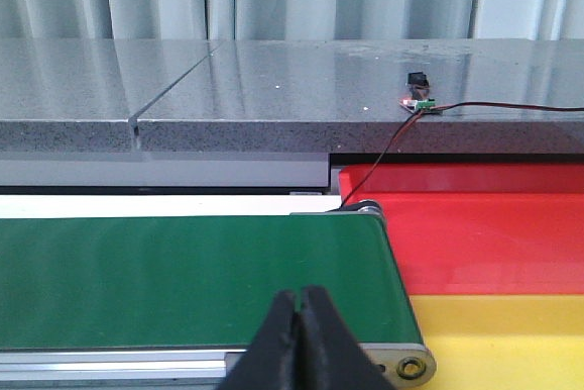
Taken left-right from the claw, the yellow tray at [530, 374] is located 6.0 inches to the right.
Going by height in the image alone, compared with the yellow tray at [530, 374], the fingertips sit higher.
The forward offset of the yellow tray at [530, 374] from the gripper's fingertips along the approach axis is 6.9 inches.
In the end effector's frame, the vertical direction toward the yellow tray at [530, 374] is down.
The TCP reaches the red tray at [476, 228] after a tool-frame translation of 7.1 inches to the right, 5.8 inches down and 14.9 inches forward.
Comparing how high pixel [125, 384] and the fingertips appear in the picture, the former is lower.
